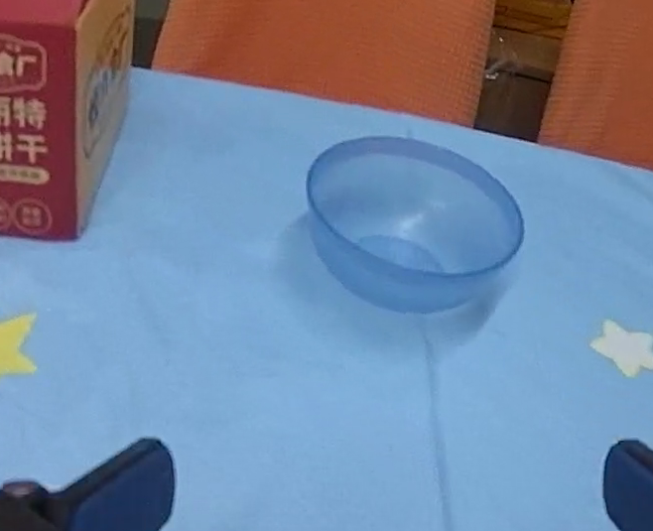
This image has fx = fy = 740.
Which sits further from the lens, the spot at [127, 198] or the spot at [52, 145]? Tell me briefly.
The spot at [127, 198] is more distant.
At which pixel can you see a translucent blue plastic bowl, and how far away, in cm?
[417, 237], 37.9 centimeters
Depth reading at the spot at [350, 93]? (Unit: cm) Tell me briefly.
86.2 centimeters or so.
